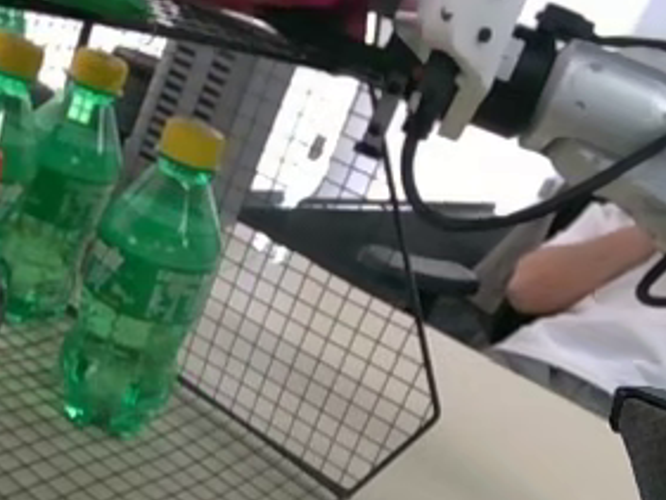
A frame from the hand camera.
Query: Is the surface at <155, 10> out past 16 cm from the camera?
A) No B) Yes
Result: B
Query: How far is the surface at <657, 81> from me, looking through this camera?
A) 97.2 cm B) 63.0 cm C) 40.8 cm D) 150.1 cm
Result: C
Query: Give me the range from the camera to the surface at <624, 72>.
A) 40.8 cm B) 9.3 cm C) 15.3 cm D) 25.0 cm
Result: A
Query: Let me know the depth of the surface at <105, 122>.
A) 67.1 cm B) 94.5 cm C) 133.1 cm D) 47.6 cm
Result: D
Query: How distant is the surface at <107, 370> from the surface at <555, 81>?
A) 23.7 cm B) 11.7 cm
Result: A
